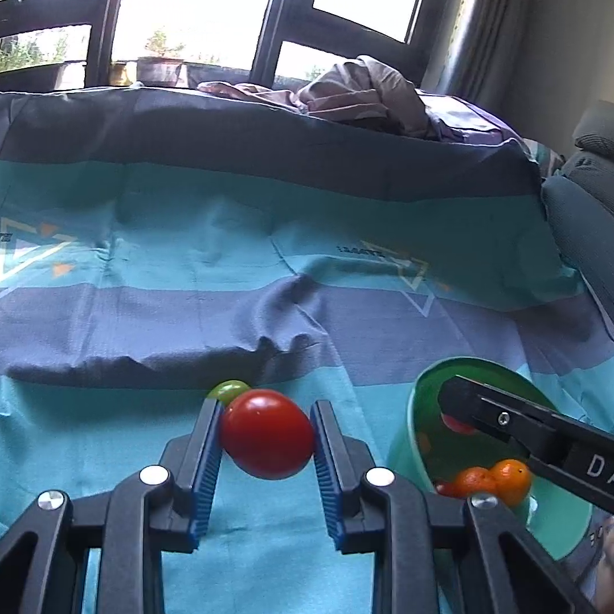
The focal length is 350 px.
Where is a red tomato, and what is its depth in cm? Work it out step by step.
Position in the image: (265, 432)
Edge pixels: (232, 400), (301, 469)
Size in pixels = √((301 - 232)² + (469 - 400)²) = 98 px
Physical size ≈ 3.1 cm
Distance from the camera = focal length · physical size / size in pixels = 350 · 3.1 / 98 = 11.1 cm
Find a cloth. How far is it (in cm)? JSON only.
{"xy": [170, 244], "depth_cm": 46.0}
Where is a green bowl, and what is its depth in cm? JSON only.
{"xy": [433, 454], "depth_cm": 28.3}
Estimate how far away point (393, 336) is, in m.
0.411
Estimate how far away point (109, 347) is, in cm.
27.9
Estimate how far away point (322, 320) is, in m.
0.397
